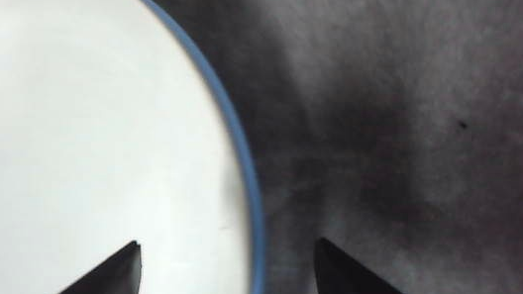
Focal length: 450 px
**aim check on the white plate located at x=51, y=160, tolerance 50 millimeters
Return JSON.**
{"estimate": false}

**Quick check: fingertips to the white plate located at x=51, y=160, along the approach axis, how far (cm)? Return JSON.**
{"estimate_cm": 6.6}

